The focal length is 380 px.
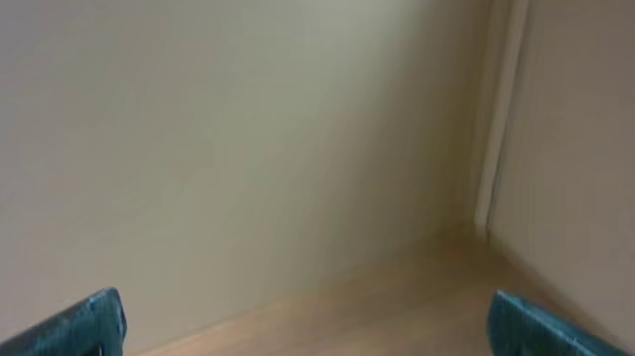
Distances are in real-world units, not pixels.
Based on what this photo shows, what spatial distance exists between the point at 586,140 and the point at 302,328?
56.4 centimetres

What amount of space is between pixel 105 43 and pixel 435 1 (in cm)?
46.1

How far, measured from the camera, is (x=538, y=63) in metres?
0.603

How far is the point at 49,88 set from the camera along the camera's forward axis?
1.439 feet

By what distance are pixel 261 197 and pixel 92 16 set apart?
336 millimetres

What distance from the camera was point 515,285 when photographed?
0.713m

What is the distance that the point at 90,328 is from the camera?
0.079 metres

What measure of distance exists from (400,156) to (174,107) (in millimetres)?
393

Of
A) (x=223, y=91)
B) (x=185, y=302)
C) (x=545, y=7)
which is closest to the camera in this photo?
(x=223, y=91)

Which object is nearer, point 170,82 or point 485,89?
point 170,82

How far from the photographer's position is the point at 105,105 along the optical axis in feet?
1.545

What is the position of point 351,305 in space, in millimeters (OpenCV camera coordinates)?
(65, 244, 733)

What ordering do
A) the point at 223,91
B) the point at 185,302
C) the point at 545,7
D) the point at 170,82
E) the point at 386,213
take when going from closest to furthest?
the point at 170,82
the point at 223,91
the point at 545,7
the point at 185,302
the point at 386,213

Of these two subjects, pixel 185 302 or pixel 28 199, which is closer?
pixel 28 199

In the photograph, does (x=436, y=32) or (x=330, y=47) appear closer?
(x=330, y=47)

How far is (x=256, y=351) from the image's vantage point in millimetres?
679

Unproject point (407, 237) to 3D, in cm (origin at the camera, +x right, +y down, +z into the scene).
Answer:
(19.0, 12.5, 80.3)

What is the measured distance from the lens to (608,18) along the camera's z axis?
0.488 m

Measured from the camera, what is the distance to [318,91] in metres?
0.571

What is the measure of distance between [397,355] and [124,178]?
50.9 centimetres

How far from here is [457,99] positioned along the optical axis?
671 mm

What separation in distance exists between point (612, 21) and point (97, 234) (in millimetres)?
764

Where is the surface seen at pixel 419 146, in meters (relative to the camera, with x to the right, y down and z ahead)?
(0.186, -0.058, 0.693)
